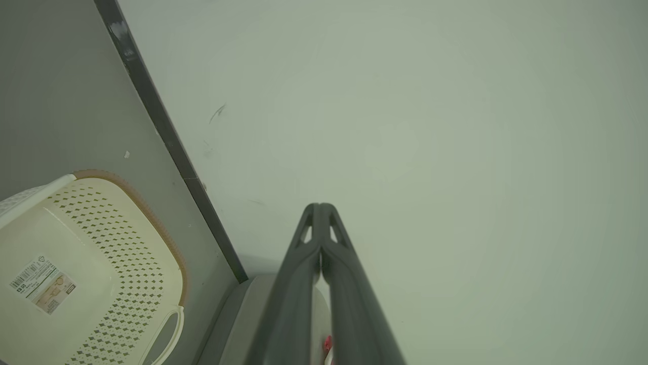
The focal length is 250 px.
The basket at [91, 264] — depth in centimetres? -> 41.3 centimeters
What's the distance to point [561, 41] from the camera position in centimetres? -> 39.9 centimeters
What's the as-the-crow-flies distance from the basket at [91, 264] to point [325, 162] in centimetres? -> 47.9 centimeters
the depth at point [548, 153] in centimetres? -> 50.3 centimeters
Would you say point [530, 248] lies more than 40 centimeters from where the camera is? Write 1 for yes and 0 for no. -> 1
Estimate the camera's range to point [325, 162]. Give it in centimetres. -> 59.2 centimeters
Point [69, 281] is less than 21 centimeters from camera, true? Write 1 for yes and 0 for no. -> 0
